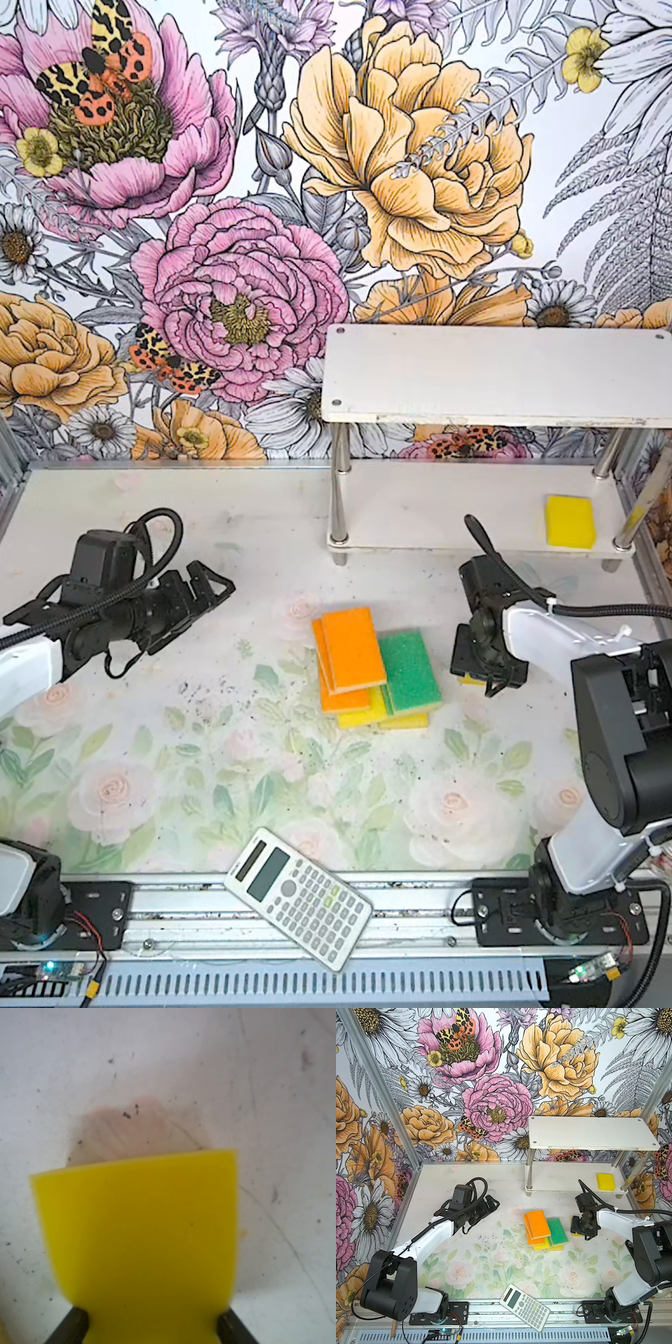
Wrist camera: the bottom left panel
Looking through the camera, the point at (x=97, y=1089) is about 3.3 inches away.
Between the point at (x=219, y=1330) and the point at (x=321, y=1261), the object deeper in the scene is the point at (x=321, y=1261).
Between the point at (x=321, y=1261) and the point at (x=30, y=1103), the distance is 6.4 inches.
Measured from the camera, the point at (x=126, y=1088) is 3.3 inches away.
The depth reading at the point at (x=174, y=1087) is 3.4 inches.
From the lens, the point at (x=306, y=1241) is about 4.0 inches away.
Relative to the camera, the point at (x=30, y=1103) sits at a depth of 3.2 inches.
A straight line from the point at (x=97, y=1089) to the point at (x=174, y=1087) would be 1.4 inches long.
